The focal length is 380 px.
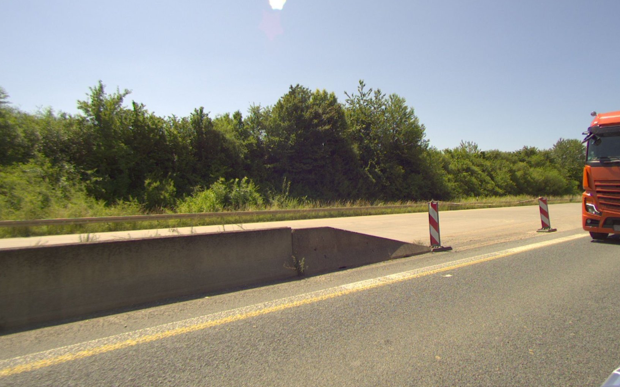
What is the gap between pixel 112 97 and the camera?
29.0m

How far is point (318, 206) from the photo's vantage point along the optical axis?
30112 mm

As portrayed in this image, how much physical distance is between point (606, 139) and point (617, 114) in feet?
4.85

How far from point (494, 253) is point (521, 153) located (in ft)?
239

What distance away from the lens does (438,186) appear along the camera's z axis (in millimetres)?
45532

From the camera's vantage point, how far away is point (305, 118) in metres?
37.0

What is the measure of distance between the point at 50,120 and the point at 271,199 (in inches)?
666

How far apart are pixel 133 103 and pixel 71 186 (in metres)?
7.49

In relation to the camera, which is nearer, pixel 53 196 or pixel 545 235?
pixel 545 235

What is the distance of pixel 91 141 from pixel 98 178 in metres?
3.12

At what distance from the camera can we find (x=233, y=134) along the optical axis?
3611 cm

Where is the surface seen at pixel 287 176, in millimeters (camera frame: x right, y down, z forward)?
(-2120, -1574, 35739)

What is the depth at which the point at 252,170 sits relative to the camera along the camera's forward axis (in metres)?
35.4

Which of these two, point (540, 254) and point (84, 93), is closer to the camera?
point (540, 254)

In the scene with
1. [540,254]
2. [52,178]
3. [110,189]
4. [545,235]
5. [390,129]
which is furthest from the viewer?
[390,129]

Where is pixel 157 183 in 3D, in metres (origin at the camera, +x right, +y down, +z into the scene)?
(-10.32, -0.69, 25.89)

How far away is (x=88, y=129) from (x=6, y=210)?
8.71m

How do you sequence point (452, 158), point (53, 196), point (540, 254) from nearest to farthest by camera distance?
point (540, 254)
point (53, 196)
point (452, 158)

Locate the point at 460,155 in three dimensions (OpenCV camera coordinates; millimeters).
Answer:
(23308, -5643, 57218)

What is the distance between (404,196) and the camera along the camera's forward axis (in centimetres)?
4447

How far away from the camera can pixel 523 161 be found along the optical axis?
208 feet

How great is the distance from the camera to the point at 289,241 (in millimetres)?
6546

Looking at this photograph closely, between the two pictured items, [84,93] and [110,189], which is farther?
[84,93]
